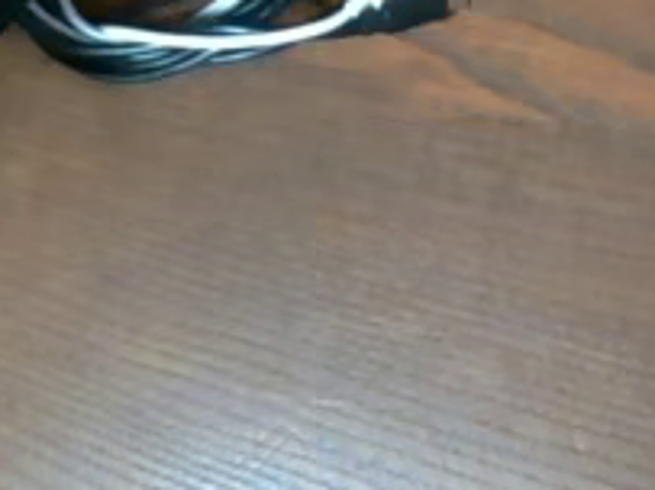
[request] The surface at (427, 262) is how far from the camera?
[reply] roughly 11.6 inches
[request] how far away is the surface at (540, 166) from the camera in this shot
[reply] roughly 11.3 inches
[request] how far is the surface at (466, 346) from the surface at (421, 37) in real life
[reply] roughly 3.5 inches
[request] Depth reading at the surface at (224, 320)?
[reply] roughly 12.2 inches
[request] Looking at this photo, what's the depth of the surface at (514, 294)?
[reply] roughly 11.3 inches
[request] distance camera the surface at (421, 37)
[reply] roughly 11.8 inches
